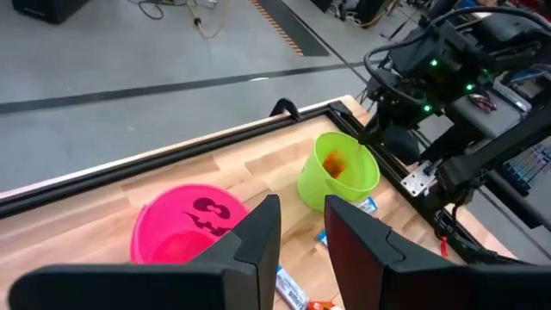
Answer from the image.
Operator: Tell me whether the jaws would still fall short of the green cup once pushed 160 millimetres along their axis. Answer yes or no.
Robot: yes
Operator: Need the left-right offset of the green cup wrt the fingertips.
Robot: 65 millimetres right
